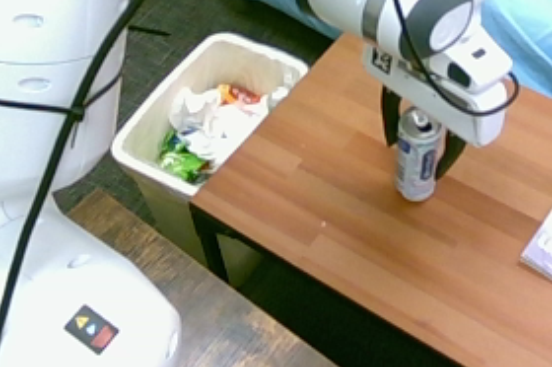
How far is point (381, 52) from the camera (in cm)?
96.6
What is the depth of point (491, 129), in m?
0.884
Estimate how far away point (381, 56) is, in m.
0.967
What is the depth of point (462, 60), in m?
0.852
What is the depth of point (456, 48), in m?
0.860
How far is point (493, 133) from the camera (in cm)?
89.1
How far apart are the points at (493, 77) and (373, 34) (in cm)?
16.1
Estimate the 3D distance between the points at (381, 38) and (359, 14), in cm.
3.2
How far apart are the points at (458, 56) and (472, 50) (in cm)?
2.1
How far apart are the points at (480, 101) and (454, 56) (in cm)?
5.7
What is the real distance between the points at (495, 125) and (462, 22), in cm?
15.3
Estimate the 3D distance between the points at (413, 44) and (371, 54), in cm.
22.4
